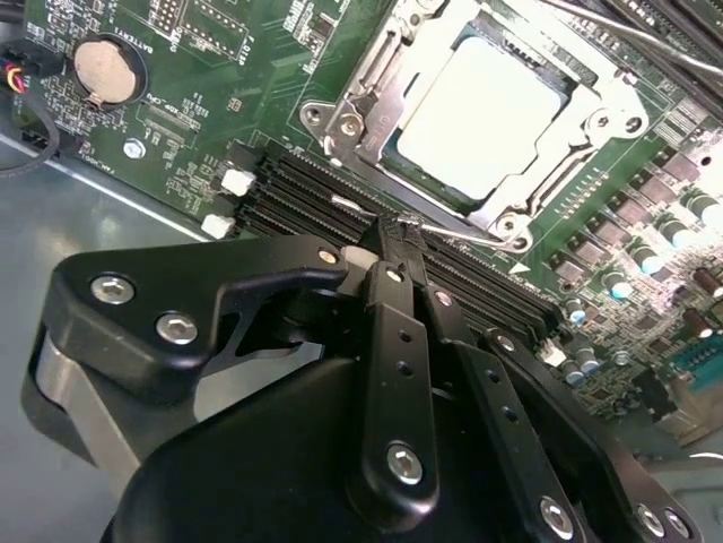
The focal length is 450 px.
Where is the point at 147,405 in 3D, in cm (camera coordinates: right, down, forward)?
(-3.2, 2.1, 6.7)

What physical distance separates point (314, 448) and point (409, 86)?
116 millimetres

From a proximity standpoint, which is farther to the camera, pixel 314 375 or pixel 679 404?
pixel 679 404

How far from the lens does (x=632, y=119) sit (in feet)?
0.494

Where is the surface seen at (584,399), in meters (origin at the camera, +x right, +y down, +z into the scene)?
(0.115, 0.067, 0.228)

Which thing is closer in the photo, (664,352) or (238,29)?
(238,29)

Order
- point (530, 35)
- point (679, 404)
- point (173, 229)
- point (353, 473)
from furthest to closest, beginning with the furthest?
point (679, 404) > point (173, 229) > point (530, 35) > point (353, 473)

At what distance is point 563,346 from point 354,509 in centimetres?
16.8

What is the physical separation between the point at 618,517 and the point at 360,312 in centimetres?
6.2

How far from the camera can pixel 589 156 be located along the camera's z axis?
0.499ft

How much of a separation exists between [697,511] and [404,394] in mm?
165

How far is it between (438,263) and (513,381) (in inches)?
3.26

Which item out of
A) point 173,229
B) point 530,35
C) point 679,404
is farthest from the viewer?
point 679,404

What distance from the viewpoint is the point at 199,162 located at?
0.553 feet

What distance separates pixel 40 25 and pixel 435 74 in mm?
130

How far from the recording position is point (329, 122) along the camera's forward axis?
0.153 m

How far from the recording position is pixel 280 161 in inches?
6.31

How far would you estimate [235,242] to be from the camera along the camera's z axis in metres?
0.097

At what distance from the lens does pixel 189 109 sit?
0.158m

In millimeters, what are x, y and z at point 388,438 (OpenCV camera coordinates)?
(4, 24, 65)

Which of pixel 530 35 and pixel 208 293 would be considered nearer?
pixel 208 293

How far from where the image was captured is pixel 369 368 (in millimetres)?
79

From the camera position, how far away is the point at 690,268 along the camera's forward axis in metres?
0.181
